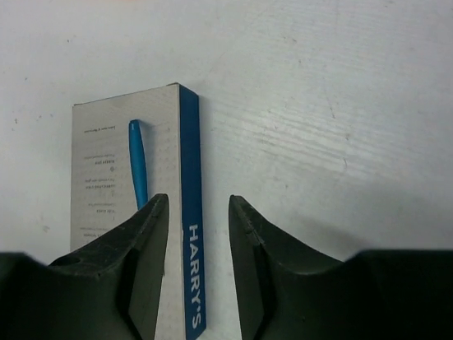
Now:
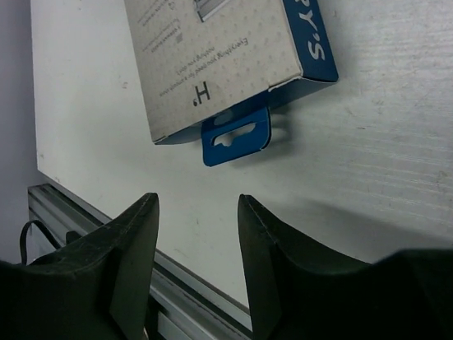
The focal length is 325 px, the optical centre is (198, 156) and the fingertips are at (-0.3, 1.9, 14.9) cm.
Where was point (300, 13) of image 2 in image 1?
[192, 298]
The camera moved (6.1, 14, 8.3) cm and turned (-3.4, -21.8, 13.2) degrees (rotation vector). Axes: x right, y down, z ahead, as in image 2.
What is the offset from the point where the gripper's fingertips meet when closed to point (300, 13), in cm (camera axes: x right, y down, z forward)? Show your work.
In image 1: (192, 298)
Lens distortion: small
Without the rotation = (192, 298) rotated by (3.4, 21.8, -13.2) degrees = (352, 269)
Shift in y = 269 - 13 = 256 px
Pixels from centre = 269 - 156 = 113 px
Depth = (focal length * move down - pixels from centre * move ahead) / shift = (325 * 14 - 113 * 8.3) / 256 = (4550 - 937.9) / 256 = 3612.1 / 256 = 14.1 cm
Right of the camera = (x - centre x) * depth / focal length = (300 - 198) * 14.1 / 325 = 4.4 cm
Down from the camera = (y - centre y) * depth / focal length = (13 - 156) * 14.1 / 325 = -6.2 cm
From the fingertips = (right, down, depth) - fingertips = (4.4, -6.2, 14.1) - (-0.3, 1.9, 14.9) = (4.7, -8.1, -0.8) cm
Between the fingers? no
